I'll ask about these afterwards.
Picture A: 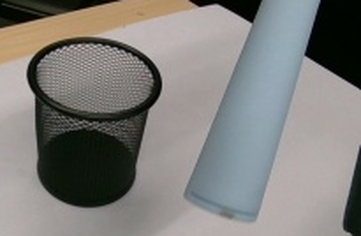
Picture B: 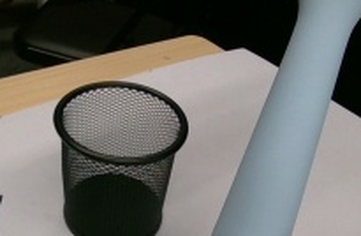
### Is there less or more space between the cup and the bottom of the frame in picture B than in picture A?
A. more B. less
B

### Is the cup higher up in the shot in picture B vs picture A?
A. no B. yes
A

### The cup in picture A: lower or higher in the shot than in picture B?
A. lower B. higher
B

